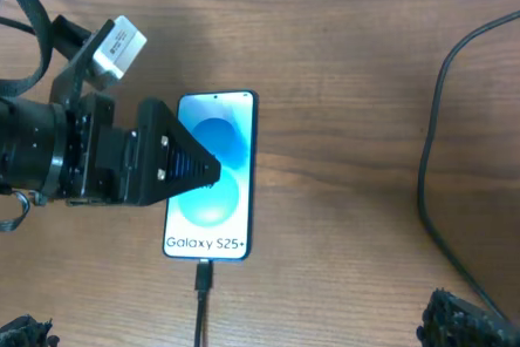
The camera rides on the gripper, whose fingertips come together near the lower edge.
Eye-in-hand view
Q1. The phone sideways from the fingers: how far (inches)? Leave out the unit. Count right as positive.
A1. -0.4

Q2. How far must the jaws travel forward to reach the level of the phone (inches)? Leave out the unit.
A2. 8.8

